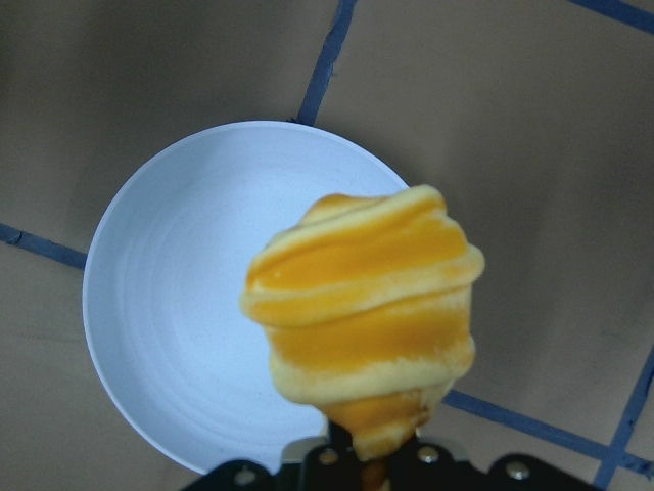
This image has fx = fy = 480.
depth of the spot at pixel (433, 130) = 10.6 inches
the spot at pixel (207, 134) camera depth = 9.7 inches
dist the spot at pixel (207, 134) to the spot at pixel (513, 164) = 6.7 inches
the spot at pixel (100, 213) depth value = 11.0 inches
